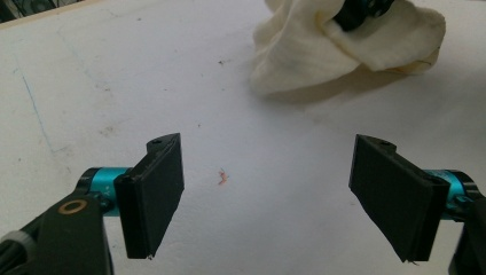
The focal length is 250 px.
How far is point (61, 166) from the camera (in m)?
0.18
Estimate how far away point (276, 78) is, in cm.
21.7
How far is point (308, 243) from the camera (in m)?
0.15
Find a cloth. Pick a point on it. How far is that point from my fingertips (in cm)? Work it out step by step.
Where the fingertips would meet: pixel (264, 154), depth: about 11.4 cm
Cloth: pixel (298, 52), depth: about 20.0 cm
Forward = object depth - fingertip depth = 20.0 - 11.4 = 8.6 cm
Right of the fingertips: about 3.5 cm
Down from the fingertips: about -7.6 cm
Distance = sqrt(forward^2 + right^2 + down^2) = sqrt(8.6^2 + 3.5^2 + (-7.6)^2) = 12.0 cm
